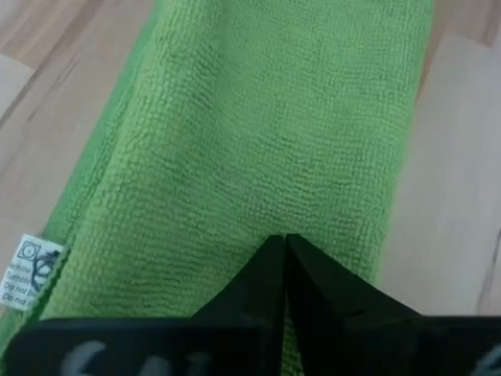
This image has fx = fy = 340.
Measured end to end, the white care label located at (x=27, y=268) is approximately 0.8 in.
